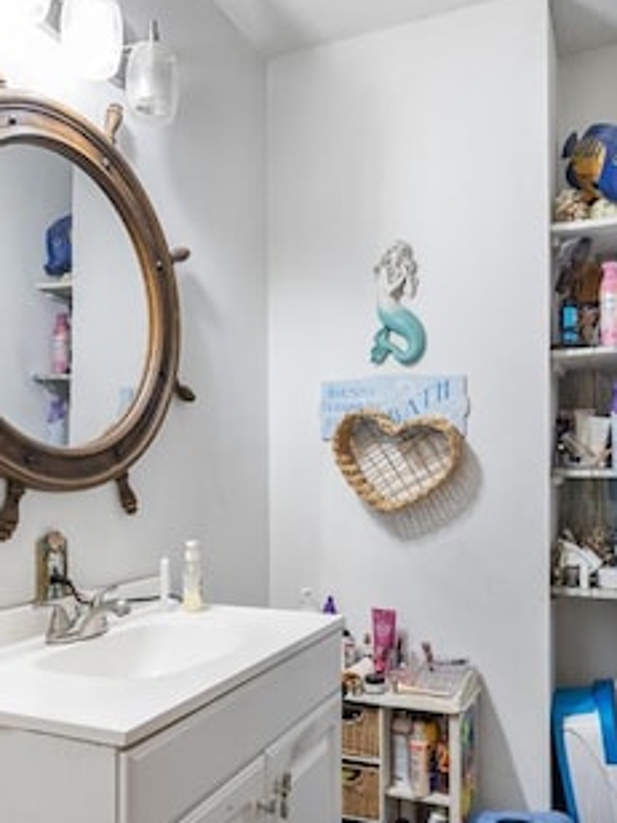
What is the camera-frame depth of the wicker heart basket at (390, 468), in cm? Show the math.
Opposite edges: (331, 451), (466, 451)
True size across the line of sight ≈ 40.3 cm
Apparent size = 466 − 331 = 135 px
Focal length ≈ 750 px
Distance = focal length × true size / apparent size = 750 × 40.3 / 135 = 223.9 cm
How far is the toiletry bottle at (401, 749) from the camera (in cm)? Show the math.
Opposite edges: (401, 712), (400, 785)
True size across the line of sight ≈ 19.7 cm
Apparent size = √((401 − 400)² + (785 − 712)²) = 73 px
Distance = focal length × true size / apparent size = 750 × 19.7 / 73 = 202.4 cm
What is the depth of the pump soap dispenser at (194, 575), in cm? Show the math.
Opposite edges: (190, 539), (193, 610)
True size across the line of sight ≈ 16.7 cm
Apparent size = √((193 − 190)² + (610 − 539)²) = 71 px
Distance = focal length × true size / apparent size = 750 × 16.7 / 71 = 176.4 cm
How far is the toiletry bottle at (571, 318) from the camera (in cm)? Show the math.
Opposite edges: (570, 296), (570, 346)
True size across the line of sight ≈ 14.3 cm
Apparent size = 346 − 296 = 50 px
Distance = focal length × true size / apparent size = 750 × 14.3 / 50 = 214.5 cm
